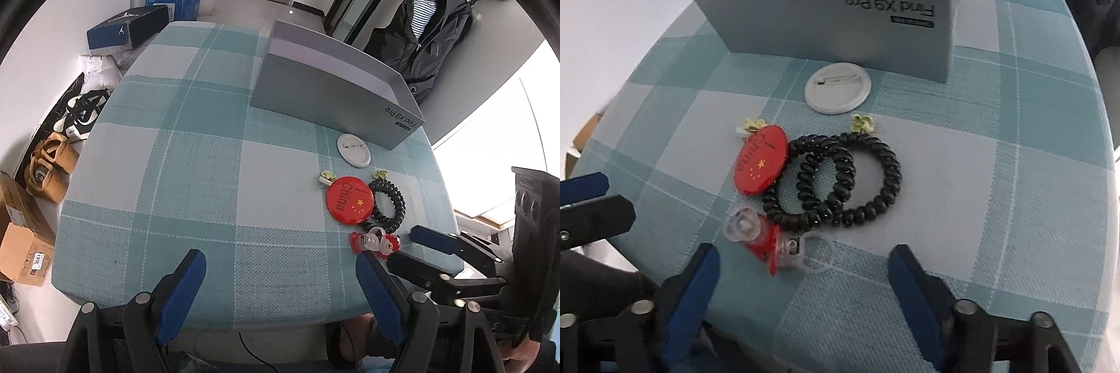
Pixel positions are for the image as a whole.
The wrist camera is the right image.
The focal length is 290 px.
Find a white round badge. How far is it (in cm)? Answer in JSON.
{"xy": [838, 88], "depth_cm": 17.3}
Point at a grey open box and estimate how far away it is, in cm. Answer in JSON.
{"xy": [844, 24], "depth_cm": 15.1}
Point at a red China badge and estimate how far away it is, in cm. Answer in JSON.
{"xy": [761, 159], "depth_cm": 15.4}
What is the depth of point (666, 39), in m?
0.29
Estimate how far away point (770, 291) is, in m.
0.13
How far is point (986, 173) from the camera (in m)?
0.12
